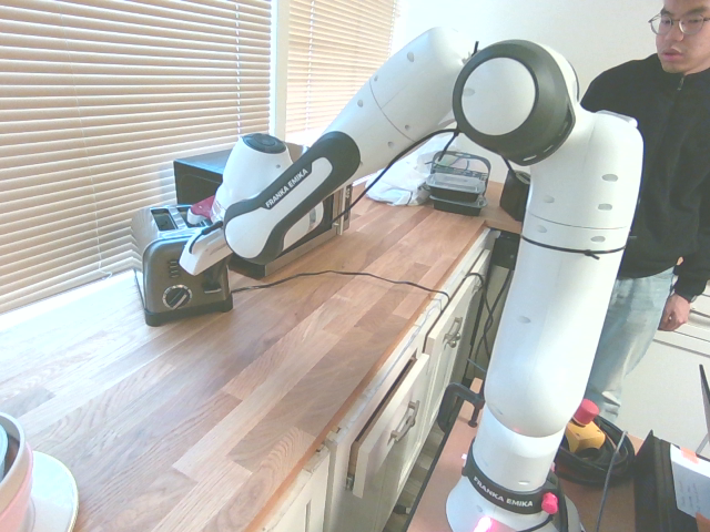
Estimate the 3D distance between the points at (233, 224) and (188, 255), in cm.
16.6
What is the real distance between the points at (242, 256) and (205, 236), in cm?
13.0
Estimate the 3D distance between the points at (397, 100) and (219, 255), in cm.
44.7
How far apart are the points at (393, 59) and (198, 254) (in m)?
0.439
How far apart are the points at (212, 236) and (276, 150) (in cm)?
19.0
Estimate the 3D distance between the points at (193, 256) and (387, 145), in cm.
39.0
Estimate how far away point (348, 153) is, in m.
0.548
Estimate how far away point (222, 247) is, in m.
0.799
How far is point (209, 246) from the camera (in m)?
0.743
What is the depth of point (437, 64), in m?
0.488
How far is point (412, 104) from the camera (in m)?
0.514
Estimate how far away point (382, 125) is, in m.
0.543
